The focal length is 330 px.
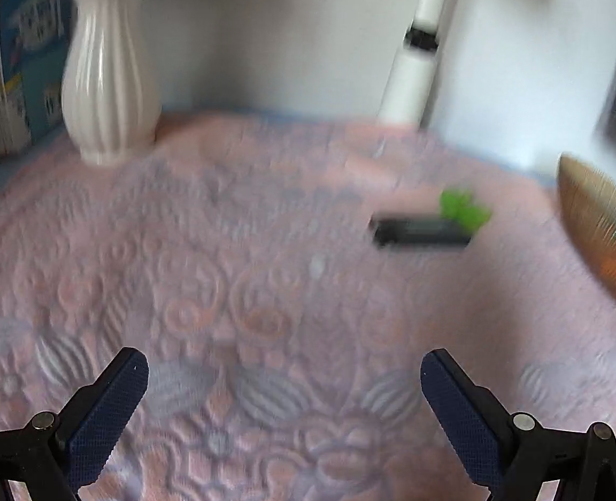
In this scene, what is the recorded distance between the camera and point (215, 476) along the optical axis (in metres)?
0.096

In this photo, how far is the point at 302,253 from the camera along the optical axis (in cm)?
19.0

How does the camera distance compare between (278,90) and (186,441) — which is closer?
(186,441)

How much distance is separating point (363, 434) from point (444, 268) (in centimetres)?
12.4

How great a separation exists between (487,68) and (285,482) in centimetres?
47.6

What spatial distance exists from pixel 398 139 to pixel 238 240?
0.642 ft

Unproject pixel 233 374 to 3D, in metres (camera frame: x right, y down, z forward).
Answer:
(-0.031, 0.053, 0.130)

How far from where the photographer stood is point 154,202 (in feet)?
0.649

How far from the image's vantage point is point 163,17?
0.284 metres

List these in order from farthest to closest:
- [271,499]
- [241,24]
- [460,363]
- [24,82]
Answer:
1. [241,24]
2. [24,82]
3. [460,363]
4. [271,499]

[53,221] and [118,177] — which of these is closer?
[53,221]

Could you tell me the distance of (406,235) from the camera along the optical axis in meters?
0.207

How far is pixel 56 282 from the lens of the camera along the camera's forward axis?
0.446 feet

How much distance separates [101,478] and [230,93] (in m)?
0.397

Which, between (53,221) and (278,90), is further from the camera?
(278,90)

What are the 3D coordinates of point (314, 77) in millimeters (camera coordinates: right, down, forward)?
(11, -207, 355)

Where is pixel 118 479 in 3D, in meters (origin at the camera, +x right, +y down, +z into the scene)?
(-0.067, 0.084, 0.084)

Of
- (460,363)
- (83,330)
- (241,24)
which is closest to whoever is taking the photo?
(83,330)

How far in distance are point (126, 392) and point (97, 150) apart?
0.218m

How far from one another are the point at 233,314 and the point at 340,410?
0.067m

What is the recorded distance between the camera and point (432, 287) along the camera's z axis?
7.46 inches

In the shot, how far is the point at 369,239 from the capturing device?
0.211 meters

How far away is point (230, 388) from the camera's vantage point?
125 millimetres
